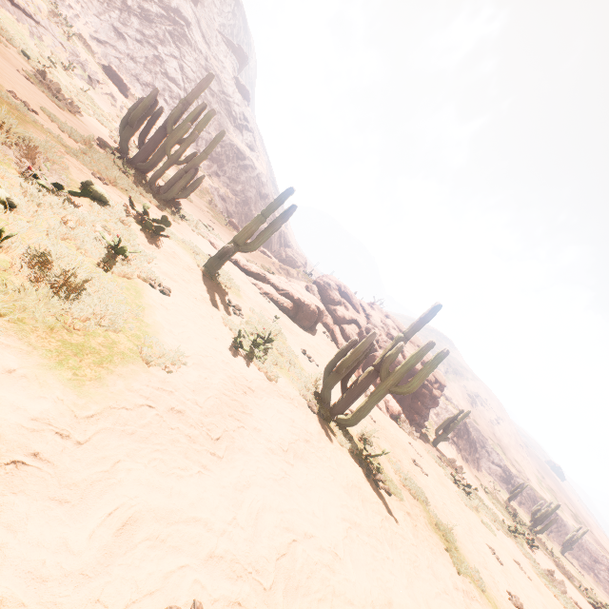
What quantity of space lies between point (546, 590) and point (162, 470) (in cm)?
1621

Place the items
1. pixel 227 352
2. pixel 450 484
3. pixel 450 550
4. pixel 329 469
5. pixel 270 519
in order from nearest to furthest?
pixel 270 519, pixel 329 469, pixel 227 352, pixel 450 550, pixel 450 484

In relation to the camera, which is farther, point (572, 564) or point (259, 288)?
point (572, 564)

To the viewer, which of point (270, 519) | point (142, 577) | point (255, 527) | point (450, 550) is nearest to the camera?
point (142, 577)

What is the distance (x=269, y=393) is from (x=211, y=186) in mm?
35782

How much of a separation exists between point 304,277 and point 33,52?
20.5m

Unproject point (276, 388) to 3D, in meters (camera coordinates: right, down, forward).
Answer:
(-0.57, 1.71, 6.18)

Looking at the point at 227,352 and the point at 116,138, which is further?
the point at 116,138

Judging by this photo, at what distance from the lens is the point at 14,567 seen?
1462 mm

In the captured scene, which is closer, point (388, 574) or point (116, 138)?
point (388, 574)

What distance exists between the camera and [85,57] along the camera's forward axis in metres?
21.5

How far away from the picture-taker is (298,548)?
304cm

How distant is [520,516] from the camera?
37.1 metres

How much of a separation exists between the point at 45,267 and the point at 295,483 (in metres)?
3.85

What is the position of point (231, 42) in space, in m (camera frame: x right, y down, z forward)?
(-13.80, -49.69, 57.72)

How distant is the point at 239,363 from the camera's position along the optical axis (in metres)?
5.70

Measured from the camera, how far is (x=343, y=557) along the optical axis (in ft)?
11.5

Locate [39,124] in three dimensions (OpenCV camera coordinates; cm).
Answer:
(-637, -433, 732)

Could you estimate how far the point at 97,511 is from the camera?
191 centimetres

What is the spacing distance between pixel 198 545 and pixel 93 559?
2.49ft

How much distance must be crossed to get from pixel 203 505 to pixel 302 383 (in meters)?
5.17

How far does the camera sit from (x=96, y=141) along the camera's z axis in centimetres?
1206

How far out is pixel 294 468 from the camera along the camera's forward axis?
4.21 meters
